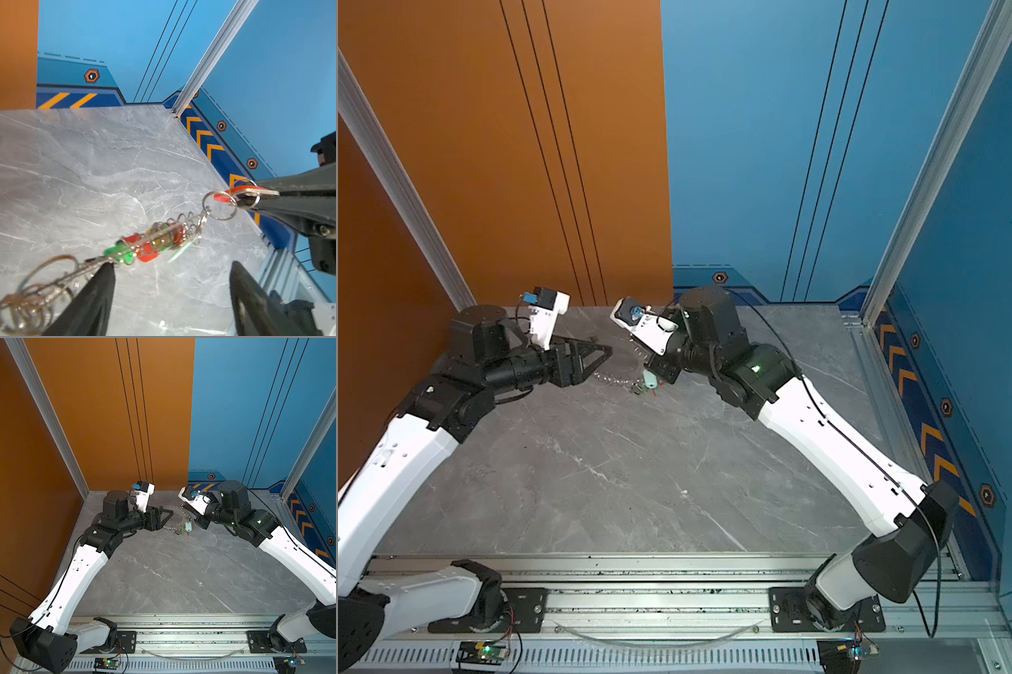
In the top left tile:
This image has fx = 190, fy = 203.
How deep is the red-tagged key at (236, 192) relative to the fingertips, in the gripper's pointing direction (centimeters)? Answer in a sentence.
The fingertips would draw level with the red-tagged key at (236, 192) after a forward move of 3.5 centimeters.

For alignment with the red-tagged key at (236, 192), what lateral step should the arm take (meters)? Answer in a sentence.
The lateral move that lines the hand up with the red-tagged key at (236, 192) is 0.040 meters to the right.

